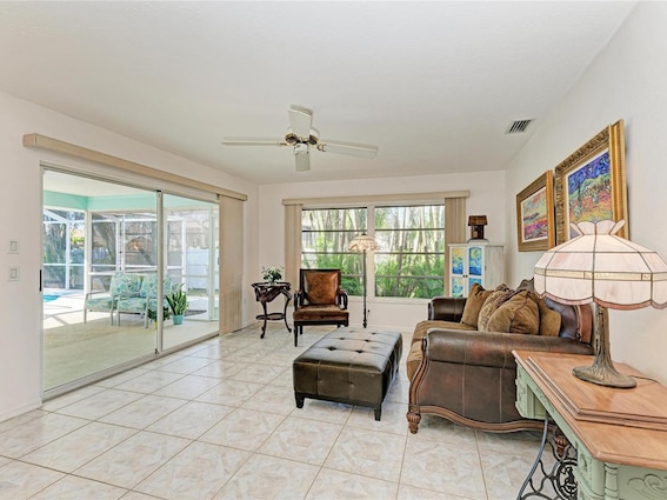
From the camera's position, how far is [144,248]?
404cm

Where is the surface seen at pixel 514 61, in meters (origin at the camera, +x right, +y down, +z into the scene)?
(1.15, -1.19, 1.98)

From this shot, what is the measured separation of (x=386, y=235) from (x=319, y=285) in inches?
54.5

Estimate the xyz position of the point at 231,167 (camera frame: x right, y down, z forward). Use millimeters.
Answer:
(-1448, -1174, 4667)

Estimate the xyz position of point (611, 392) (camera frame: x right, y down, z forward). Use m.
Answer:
(1.06, 0.54, 1.17)

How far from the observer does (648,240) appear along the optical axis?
1.44 m

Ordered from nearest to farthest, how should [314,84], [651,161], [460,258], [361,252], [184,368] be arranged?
[651,161] < [314,84] < [184,368] < [460,258] < [361,252]

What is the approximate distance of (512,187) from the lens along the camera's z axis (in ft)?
13.6

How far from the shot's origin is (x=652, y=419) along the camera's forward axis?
0.98m

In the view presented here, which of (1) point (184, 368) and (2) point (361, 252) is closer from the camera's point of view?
(1) point (184, 368)

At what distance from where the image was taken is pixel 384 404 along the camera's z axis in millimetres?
2692

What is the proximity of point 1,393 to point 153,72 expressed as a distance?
2637 mm

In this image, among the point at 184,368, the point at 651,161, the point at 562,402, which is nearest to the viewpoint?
the point at 562,402

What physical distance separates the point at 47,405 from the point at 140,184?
7.44 ft

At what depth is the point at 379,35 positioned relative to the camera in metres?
1.77

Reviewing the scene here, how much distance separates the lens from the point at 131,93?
2518 mm

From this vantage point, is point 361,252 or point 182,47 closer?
point 182,47

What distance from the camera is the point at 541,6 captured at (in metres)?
1.52

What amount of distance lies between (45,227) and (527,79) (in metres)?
4.10

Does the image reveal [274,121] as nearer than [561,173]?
No

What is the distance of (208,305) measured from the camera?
517 cm

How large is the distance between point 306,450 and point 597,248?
1.97 meters

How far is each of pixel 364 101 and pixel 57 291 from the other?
129 inches
